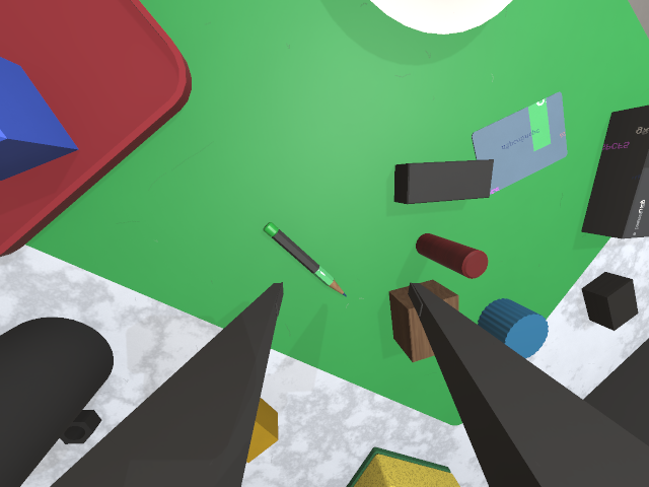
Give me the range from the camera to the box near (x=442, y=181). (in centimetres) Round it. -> I'd estimate 18 cm.
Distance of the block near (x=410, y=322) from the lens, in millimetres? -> About 186 mm.
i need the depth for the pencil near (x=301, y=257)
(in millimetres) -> Approximately 182 mm.
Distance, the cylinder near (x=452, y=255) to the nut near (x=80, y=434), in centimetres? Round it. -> 29 cm or so.
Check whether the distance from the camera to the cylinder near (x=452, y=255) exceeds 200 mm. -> No.
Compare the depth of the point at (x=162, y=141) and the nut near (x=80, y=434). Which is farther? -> The nut near (x=80, y=434) is further away.
